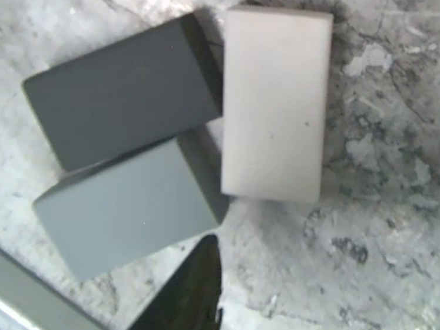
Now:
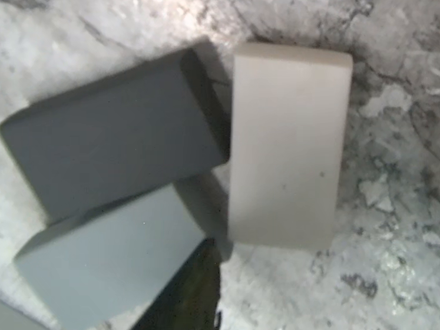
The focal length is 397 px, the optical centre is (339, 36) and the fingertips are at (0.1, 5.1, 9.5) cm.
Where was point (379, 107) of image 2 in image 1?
[361, 66]
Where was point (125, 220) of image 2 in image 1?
[130, 173]
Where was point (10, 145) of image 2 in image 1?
[31, 101]
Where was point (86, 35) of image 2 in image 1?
[99, 2]
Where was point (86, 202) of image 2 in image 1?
[96, 157]
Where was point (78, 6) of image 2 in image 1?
out of view
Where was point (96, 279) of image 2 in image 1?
[103, 231]
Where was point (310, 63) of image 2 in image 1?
[292, 19]
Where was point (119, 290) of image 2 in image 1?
[123, 242]
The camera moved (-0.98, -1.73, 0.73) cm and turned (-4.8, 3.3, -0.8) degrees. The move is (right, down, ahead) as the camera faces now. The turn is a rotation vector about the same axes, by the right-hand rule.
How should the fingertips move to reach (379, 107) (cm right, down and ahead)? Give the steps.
Same point in image 1: (361, 66)
Lens distortion: small
Corrected for the turn = (361, 66) rotated by (4.8, -3.3, 0.8) degrees = (338, 33)
Disparity in y = 33 - 107 = -74 px
Pixels from centre = 33 - 36 = -3 px
Depth = (focal length * move down - pixels from centre * move ahead) / disparity = (397 * (-1.73) - (-3) * 0.73) / (-74) = (-686.81 - (-2.19)) / (-74) = -684.62 / (-74) = 9.3 cm
Right of the camera ~ 0.9 cm
Down from the camera ~ 1.5 cm
From the fingertips = (right, down, depth) - fingertips = (0.9, 1.5, 9.3) - (0.1, 5.1, 9.5) = (0.8, -3.6, -0.2) cm
Would closing now pinch that exact spot? no
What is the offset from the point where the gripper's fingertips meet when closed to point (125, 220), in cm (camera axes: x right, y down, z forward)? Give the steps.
Same point in image 1: (130, 173)
Lens distortion: small
Corrected for the turn = (130, 173) rotated by (4.8, -3.3, 0.8) degrees = (104, 137)
Disparity in y = 137 - 220 = -83 px
Pixels from centre = 137 - 36 = 101 px
Depth = (focal length * move down - pixels from centre * move ahead) / disparity = (397 * (-1.73) - 101 * 0.73) / (-83) = (-686.81 - 73.73) / (-83) = -760.54 / (-83) = 9.2 cm
Right of the camera ~ -4.9 cm
Down from the camera ~ 4.0 cm
From the fingertips = (right, down, depth) - fingertips = (-4.9, 4.0, 9.2) - (0.1, 5.1, 9.5) = (-5.0, -1.1, -0.3) cm
Would closing now pinch that exact spot? no
